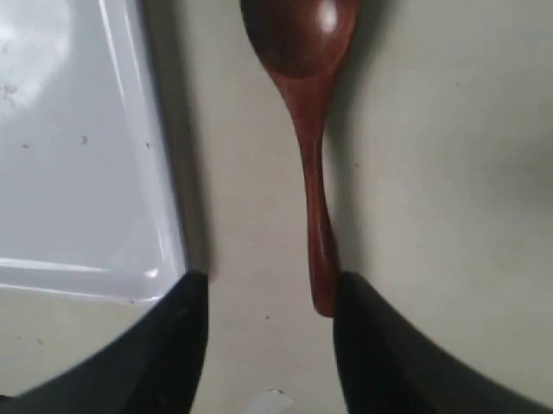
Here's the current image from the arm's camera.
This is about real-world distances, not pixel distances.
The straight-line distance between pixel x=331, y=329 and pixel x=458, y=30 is 160 millimeters.
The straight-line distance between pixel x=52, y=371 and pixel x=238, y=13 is 294 millimeters.
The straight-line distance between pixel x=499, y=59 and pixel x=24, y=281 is 277 millimeters.
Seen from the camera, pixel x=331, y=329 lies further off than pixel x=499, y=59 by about 82 millimeters.
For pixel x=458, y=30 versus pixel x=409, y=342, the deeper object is pixel x=458, y=30.
